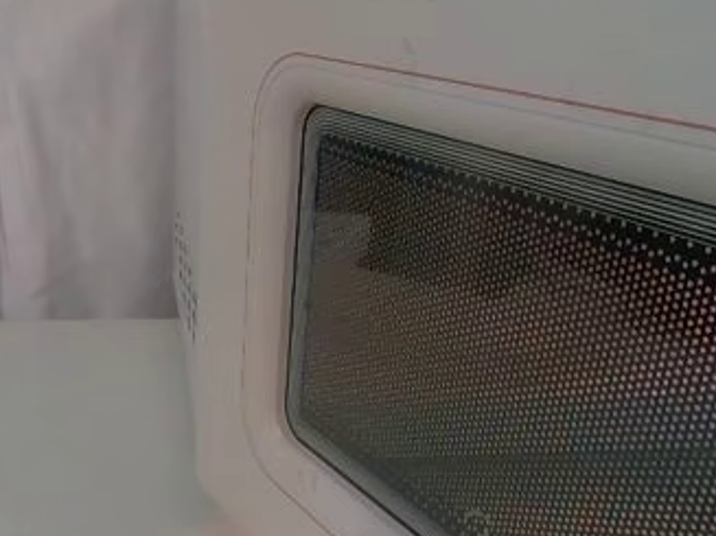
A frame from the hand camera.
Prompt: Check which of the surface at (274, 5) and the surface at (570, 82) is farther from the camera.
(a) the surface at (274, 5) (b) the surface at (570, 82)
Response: (a)

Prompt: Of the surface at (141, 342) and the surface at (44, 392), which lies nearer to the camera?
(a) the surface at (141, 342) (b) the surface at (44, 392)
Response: (b)

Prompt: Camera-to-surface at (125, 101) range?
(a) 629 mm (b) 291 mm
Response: (a)

